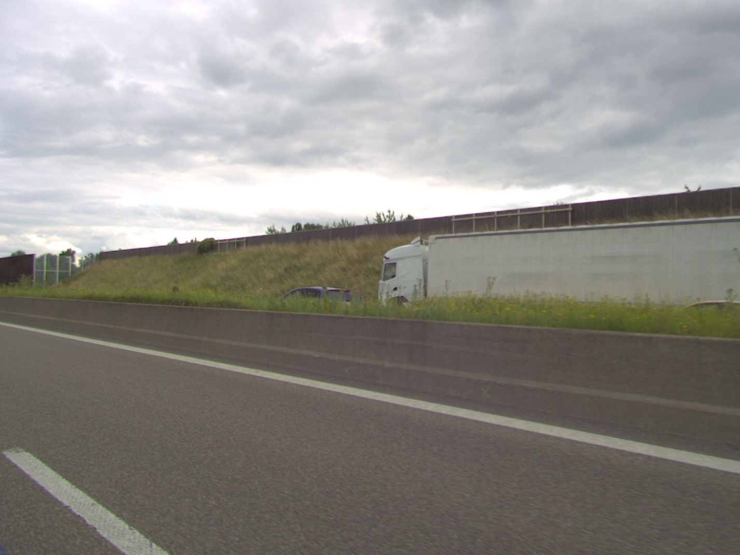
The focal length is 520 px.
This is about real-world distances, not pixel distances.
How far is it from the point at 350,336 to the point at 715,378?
4786 millimetres

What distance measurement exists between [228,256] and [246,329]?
58245mm

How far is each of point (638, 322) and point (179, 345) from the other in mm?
9197

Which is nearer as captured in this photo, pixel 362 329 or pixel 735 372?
pixel 735 372

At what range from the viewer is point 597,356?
545 cm

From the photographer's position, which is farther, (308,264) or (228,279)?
(228,279)

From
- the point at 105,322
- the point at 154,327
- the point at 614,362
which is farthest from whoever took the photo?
the point at 105,322

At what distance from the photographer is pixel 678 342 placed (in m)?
4.96

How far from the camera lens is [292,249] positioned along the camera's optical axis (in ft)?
190

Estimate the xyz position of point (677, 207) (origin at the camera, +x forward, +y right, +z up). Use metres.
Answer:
(33.13, 19.99, 4.45)

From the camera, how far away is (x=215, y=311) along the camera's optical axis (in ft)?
35.1

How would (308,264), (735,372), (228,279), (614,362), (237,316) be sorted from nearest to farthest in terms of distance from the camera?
(735,372) < (614,362) < (237,316) < (308,264) < (228,279)

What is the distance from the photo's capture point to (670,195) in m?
33.5

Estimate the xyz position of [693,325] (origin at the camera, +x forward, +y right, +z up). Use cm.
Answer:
(531, 336, -48)

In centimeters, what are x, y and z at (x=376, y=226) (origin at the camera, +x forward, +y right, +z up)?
(5118, 65, 485)

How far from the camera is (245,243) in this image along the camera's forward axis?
66.6 m

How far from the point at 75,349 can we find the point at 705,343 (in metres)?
12.0

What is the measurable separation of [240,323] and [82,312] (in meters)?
8.43

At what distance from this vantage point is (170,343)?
38.3 feet

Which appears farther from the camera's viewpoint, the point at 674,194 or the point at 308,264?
the point at 308,264

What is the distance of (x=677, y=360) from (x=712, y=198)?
33.0 meters

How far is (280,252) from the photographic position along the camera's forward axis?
58.5 meters

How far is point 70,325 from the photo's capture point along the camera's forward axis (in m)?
16.1
